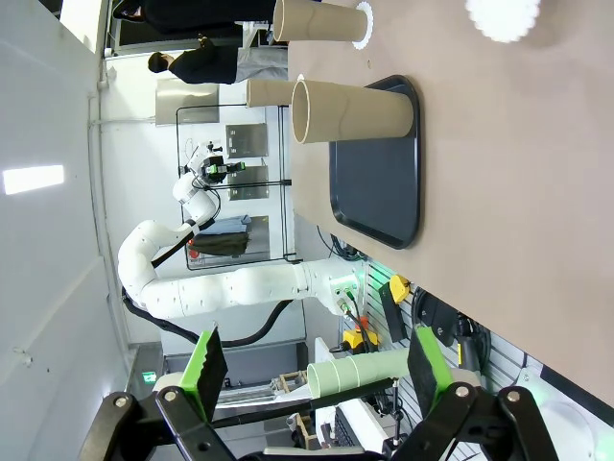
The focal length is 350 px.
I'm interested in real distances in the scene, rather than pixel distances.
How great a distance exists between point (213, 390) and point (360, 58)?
0.625 metres

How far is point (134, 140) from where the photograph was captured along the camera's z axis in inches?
154.14

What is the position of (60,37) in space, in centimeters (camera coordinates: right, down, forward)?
(-256.1, -207.1, 250.4)

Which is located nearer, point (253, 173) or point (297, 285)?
point (297, 285)

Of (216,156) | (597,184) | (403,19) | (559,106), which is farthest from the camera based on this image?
(216,156)

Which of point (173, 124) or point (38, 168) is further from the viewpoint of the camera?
point (173, 124)

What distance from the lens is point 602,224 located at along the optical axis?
0.210 m

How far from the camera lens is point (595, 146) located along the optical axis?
0.679 feet

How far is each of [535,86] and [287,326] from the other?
15.487 feet

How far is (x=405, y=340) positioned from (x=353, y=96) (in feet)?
1.984

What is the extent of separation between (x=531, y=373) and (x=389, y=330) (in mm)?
448

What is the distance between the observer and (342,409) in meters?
1.087

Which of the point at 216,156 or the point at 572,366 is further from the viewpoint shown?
the point at 216,156

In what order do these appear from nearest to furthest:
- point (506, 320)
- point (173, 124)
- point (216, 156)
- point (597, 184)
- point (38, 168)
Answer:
point (597, 184) → point (506, 320) → point (216, 156) → point (38, 168) → point (173, 124)

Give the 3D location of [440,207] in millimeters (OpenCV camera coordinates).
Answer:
(171, -39, 430)

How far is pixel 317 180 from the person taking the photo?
906 mm

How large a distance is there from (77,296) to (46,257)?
0.708 m

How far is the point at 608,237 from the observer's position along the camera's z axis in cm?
20.6

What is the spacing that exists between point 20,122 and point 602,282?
3.387m

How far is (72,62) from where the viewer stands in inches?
113.95

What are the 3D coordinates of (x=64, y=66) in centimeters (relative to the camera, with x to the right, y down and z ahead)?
(-259.7, -182.7, 273.6)

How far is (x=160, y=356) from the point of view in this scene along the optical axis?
4.463 m

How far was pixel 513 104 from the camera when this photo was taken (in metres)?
0.287
